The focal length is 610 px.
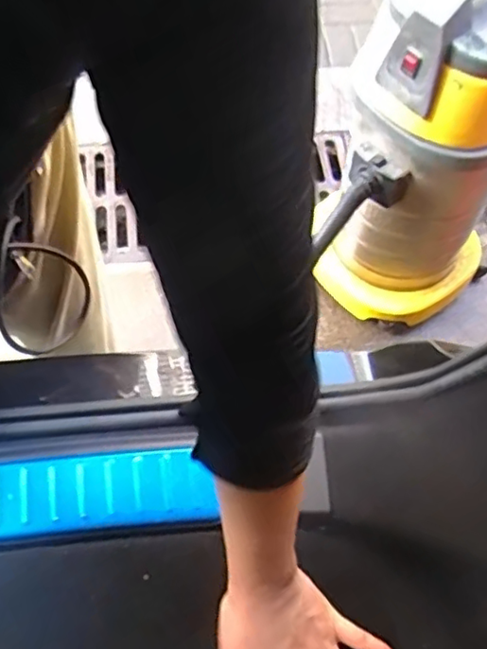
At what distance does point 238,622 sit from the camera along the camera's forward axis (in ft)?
1.53

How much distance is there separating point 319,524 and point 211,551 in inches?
3.92

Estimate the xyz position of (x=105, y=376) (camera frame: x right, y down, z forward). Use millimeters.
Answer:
(-181, 69, 800)

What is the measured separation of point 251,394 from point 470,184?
90.2 cm

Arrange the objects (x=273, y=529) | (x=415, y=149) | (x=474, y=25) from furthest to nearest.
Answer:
(x=415, y=149) > (x=474, y=25) > (x=273, y=529)

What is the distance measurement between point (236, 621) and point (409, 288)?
0.98m

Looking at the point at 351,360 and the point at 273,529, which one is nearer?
the point at 273,529

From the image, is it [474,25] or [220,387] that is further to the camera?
[474,25]

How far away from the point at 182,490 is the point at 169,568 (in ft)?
0.22

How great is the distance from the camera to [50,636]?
497 mm

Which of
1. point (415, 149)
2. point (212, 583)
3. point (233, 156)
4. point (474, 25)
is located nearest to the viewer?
point (233, 156)

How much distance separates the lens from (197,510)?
53.0 centimetres

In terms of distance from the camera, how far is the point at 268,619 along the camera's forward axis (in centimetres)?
45.5

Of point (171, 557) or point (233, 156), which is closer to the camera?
point (233, 156)

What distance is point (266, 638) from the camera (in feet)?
1.49

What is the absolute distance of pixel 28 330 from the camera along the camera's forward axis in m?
0.74

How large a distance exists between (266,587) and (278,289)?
263 millimetres

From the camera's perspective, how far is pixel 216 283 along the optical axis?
0.31 metres

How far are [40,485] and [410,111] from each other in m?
0.76

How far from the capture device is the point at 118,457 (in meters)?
0.56

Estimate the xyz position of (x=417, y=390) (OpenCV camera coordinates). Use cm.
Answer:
(13.9, 5.3, 47.6)

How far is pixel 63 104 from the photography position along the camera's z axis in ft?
0.91

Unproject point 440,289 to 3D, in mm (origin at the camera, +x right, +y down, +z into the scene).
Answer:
(441, -78, 1351)
